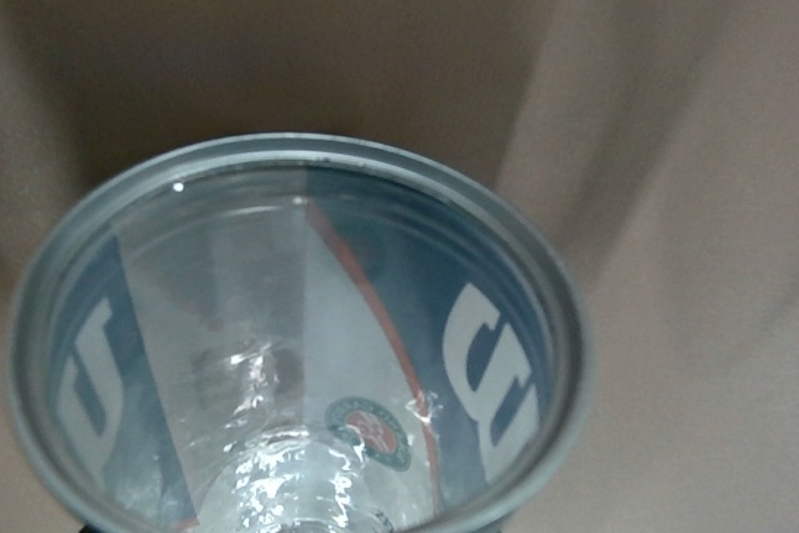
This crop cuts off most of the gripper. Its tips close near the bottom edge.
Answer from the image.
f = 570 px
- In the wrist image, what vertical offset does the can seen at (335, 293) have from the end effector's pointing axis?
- Up: 6.7 centimetres
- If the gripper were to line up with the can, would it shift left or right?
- Right
